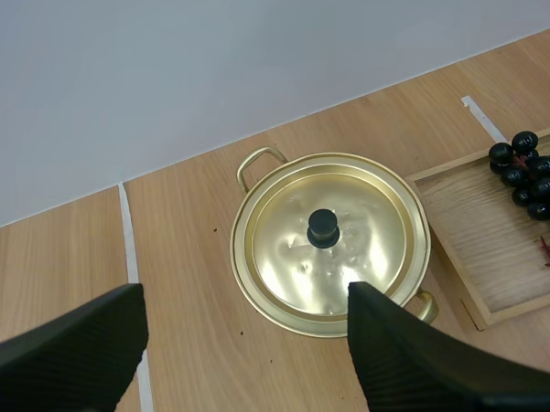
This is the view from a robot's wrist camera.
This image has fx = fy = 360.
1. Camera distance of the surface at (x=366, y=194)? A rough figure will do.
roughly 32 cm
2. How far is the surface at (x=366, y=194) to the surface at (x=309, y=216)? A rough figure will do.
roughly 7 cm
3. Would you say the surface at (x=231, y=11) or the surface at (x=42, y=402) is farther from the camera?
the surface at (x=231, y=11)
